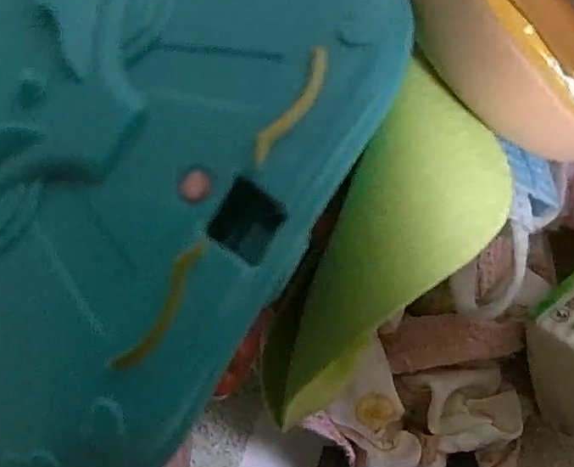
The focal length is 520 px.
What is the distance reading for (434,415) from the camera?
0.10 metres

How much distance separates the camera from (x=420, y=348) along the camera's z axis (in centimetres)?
9.7

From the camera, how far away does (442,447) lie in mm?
96

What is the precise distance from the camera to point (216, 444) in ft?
0.41

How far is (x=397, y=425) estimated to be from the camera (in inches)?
3.80

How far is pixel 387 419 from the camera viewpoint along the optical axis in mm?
95

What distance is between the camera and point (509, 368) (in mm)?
100

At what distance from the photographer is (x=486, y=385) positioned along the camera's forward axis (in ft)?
0.32
